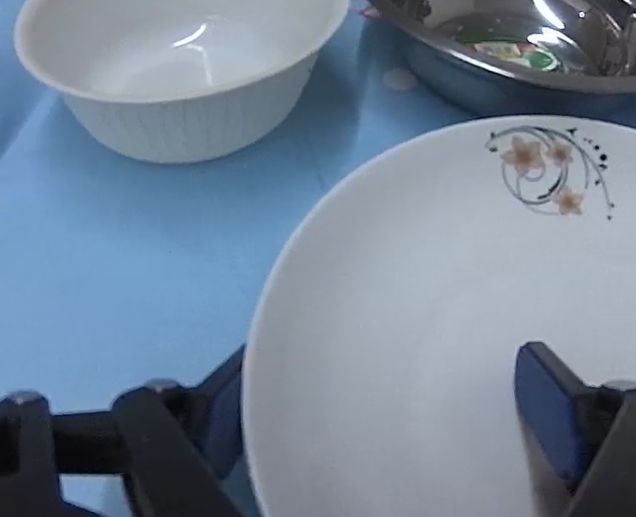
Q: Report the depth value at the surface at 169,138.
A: 18.8 cm
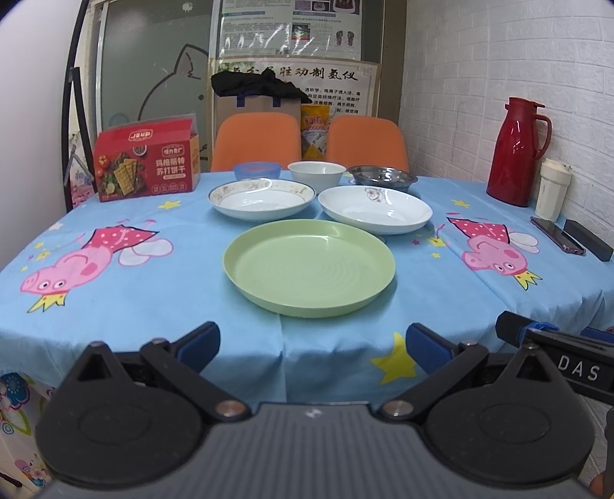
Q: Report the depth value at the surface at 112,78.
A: 115.4 cm
